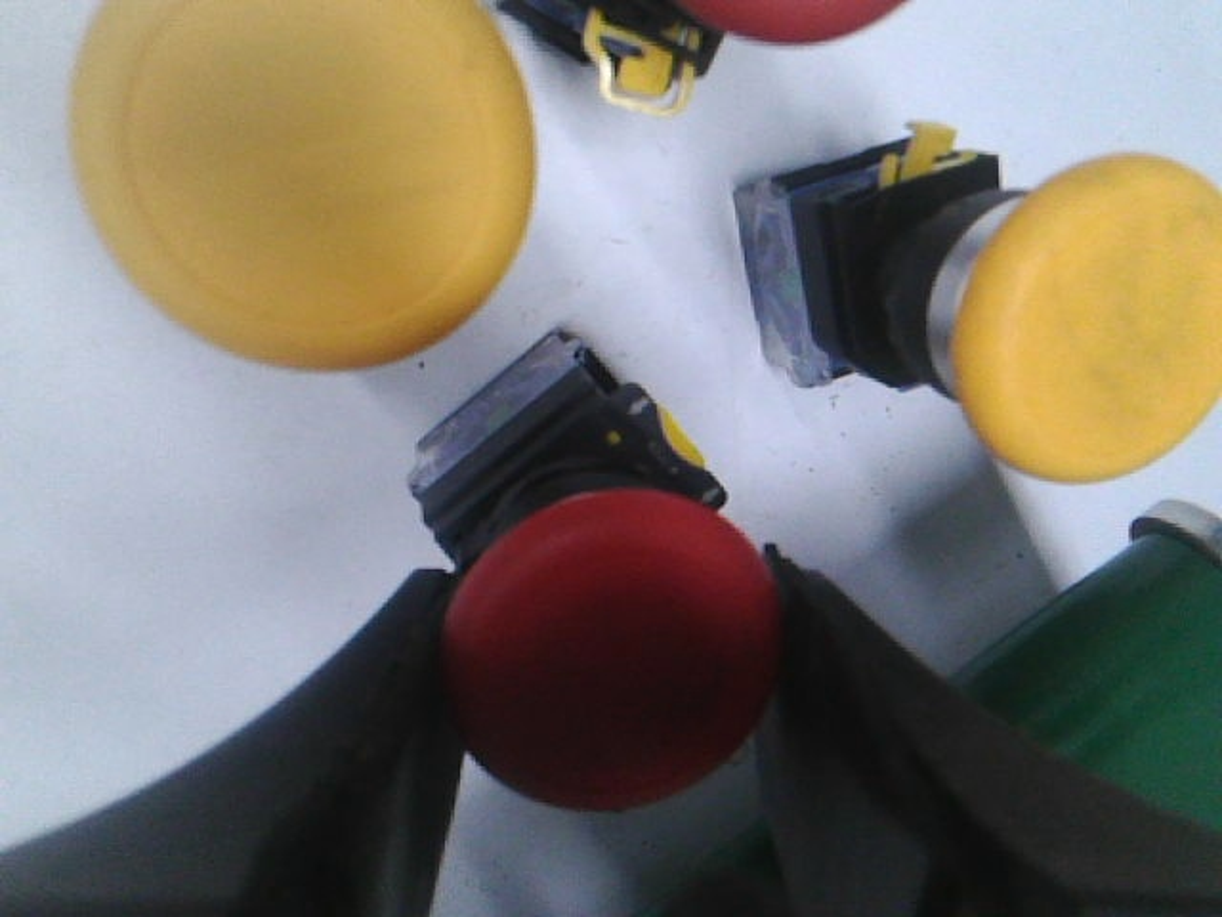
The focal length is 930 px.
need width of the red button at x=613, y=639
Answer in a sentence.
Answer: To grasp the red button at x=613, y=639, the gripper must open about 38 mm.
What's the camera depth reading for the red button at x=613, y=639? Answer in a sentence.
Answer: From where the picture was taken, the red button at x=613, y=639 is about 103 mm away.
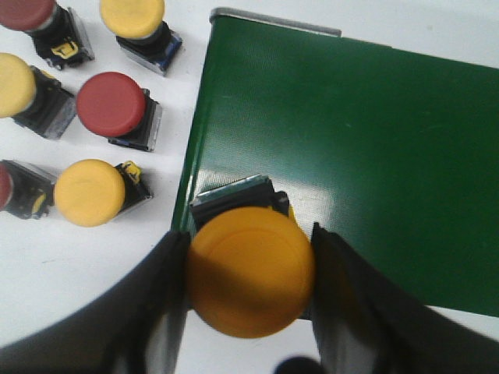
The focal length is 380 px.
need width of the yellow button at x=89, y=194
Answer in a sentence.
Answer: To grasp the yellow button at x=89, y=194, the gripper must open about 38 mm.
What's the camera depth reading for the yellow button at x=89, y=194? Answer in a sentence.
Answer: From where the picture was taken, the yellow button at x=89, y=194 is about 216 mm away.
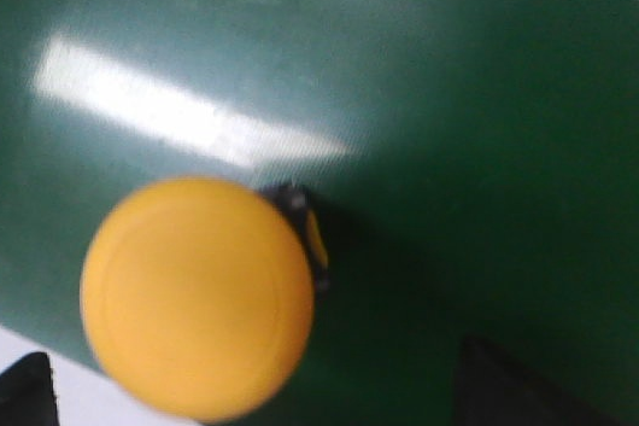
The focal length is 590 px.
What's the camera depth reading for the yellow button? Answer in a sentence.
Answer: From where the picture was taken, the yellow button is about 100 mm away.
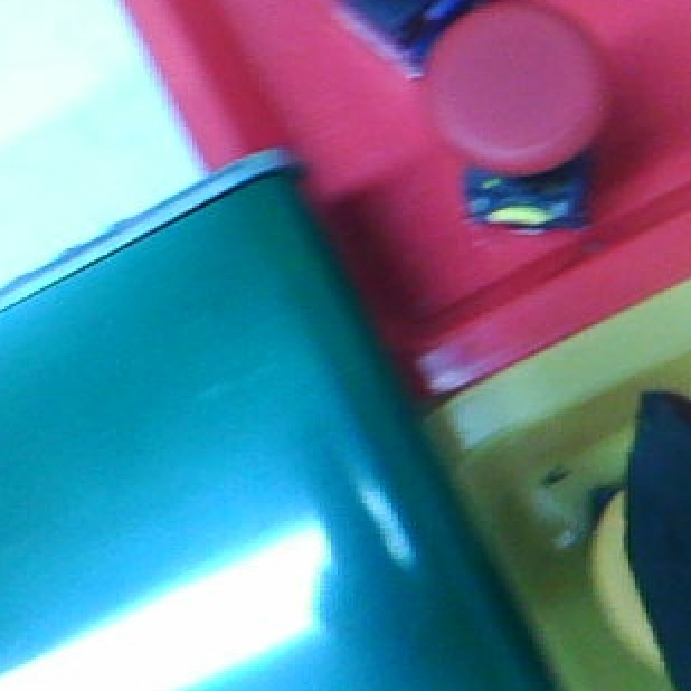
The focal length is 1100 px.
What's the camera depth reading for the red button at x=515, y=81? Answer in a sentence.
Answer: From where the picture was taken, the red button at x=515, y=81 is about 228 mm away.
